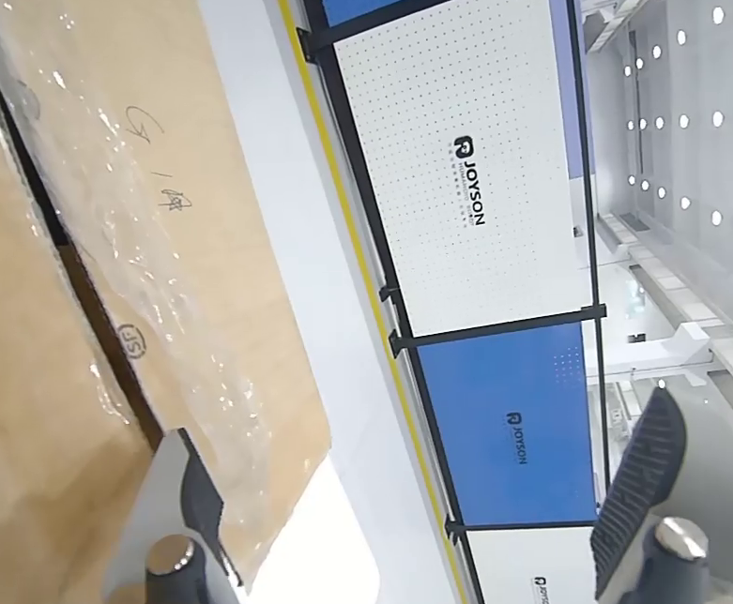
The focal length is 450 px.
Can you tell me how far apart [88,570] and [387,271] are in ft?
8.120

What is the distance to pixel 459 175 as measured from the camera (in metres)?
2.267

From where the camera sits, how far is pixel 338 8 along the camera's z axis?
2.251 m

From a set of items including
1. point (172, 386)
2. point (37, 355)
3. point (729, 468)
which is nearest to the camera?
point (729, 468)

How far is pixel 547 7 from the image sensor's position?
76.07 inches

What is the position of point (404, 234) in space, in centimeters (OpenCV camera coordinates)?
(18.8, -32.3, 247.3)

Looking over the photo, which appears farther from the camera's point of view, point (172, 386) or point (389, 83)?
point (389, 83)

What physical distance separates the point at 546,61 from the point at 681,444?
2.299 meters

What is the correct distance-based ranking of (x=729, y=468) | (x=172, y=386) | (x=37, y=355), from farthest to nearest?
1. (x=172, y=386)
2. (x=37, y=355)
3. (x=729, y=468)

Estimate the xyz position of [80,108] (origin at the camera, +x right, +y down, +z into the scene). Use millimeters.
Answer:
(-89, -59, 160)

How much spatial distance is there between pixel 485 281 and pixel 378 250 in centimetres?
61.2

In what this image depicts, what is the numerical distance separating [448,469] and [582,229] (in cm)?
172.4

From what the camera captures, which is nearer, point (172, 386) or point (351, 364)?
point (172, 386)

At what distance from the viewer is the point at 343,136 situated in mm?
2454

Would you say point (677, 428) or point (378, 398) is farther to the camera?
point (378, 398)

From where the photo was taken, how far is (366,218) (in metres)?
2.535

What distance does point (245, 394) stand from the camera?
0.198 m

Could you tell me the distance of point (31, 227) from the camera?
13.4 centimetres

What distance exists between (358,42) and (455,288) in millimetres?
1251

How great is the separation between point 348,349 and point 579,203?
128.1 centimetres

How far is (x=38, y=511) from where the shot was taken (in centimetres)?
11.7

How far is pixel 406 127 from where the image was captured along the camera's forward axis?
2.302 meters

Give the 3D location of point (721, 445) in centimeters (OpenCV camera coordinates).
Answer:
(6.3, 2.6, 6.9)
